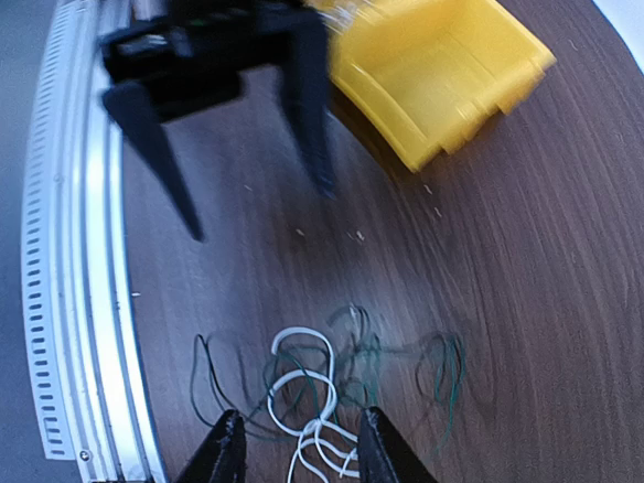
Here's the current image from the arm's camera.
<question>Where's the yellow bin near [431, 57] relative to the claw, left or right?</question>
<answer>Right.</answer>
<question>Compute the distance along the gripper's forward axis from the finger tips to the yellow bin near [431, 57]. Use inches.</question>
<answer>13.1 in.</answer>
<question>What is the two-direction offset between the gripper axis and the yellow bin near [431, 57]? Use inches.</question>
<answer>Right 5.5 in / up 4.3 in.</answer>
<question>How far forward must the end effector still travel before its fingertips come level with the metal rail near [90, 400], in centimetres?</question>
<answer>12.5 cm.</answer>
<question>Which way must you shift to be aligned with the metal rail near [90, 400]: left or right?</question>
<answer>Left.</answer>
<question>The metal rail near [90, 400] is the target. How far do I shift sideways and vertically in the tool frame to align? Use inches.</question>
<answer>Left 7.3 in / down 6.5 in.</answer>
